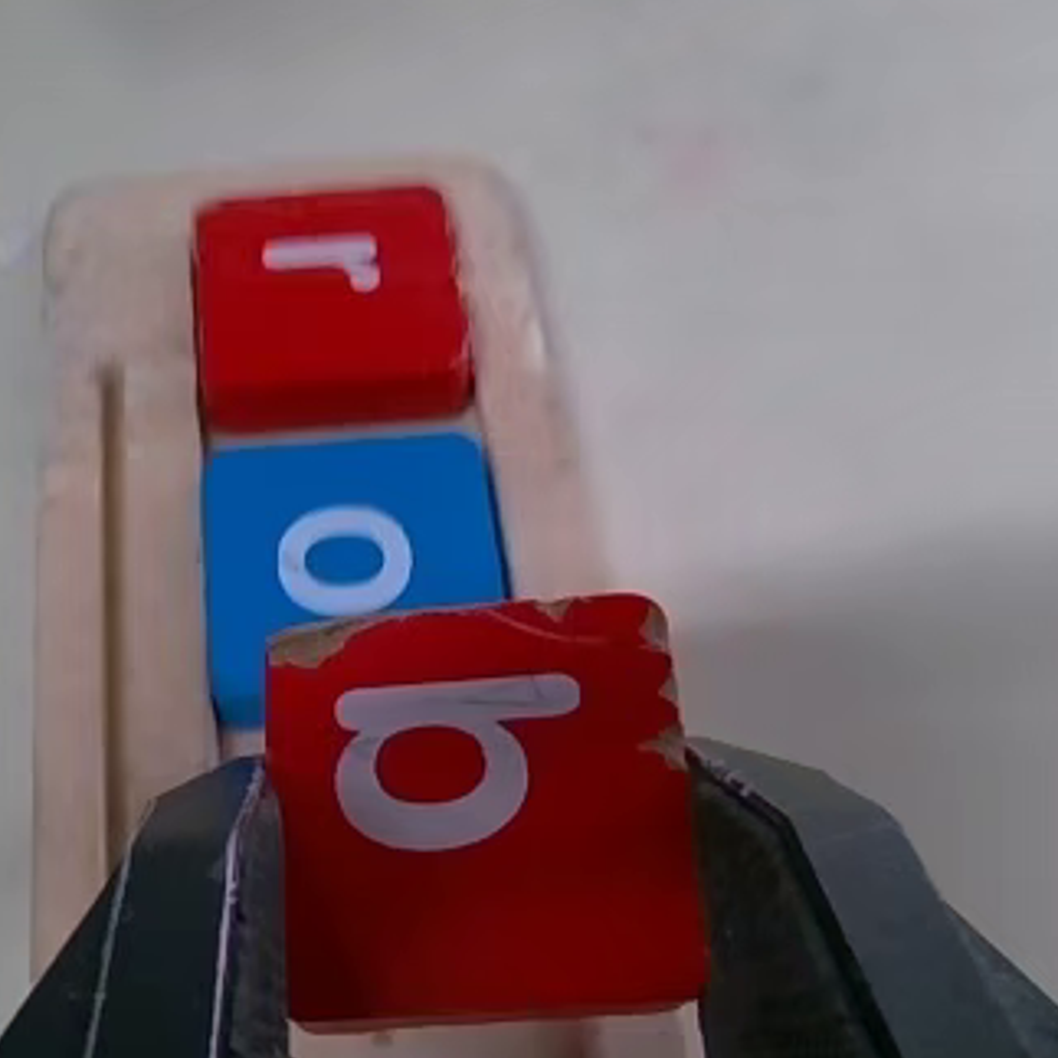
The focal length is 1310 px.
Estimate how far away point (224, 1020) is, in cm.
6.6
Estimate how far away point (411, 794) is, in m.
0.10
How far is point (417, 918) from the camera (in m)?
0.09
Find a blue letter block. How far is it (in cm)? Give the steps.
Location: (352, 525)
Endpoints: (204, 588), (502, 568)
Apparent size = √((502 − 204)² + (588 − 568)²) = 299 px
True size ≈ 3.0 cm
Distance from the camera = focal length × true size ÷ apparent size = 1310 × 3.0 ÷ 299 = 13.1 cm
